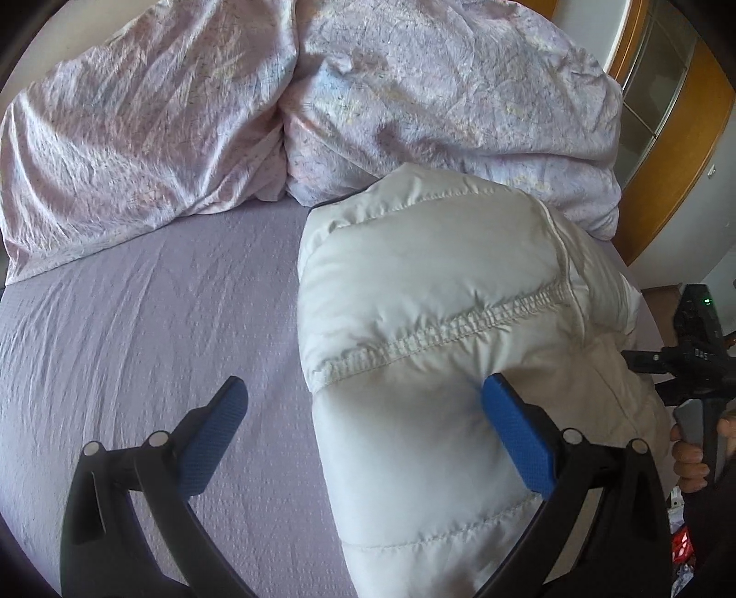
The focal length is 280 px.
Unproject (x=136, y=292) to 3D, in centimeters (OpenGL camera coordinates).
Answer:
(-22.8, 0.7, -21.4)

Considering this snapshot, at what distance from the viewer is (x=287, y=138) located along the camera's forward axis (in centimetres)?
25.9

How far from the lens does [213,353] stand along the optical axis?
7.86 inches

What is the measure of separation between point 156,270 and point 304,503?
0.254m

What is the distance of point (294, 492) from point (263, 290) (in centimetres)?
16.7

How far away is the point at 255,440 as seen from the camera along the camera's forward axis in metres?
0.173

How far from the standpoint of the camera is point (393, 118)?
23.9 centimetres

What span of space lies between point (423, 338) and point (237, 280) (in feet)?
0.610

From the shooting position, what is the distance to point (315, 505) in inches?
6.06

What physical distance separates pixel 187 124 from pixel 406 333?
0.287m

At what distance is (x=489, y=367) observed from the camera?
0.116 meters

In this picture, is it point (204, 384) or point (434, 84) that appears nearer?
point (204, 384)

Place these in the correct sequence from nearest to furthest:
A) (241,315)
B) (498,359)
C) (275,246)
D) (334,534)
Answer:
(498,359), (334,534), (241,315), (275,246)

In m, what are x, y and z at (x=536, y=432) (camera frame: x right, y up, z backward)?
(0.053, -0.041, -0.069)

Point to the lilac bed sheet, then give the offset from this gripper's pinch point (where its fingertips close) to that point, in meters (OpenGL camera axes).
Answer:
(137, 322), offset (-0.210, 0.014, -0.068)

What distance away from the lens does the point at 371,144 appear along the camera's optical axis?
0.847 ft

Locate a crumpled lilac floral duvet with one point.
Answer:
[368,101]

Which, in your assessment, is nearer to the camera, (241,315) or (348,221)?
(348,221)

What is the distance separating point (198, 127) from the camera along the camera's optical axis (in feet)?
0.689
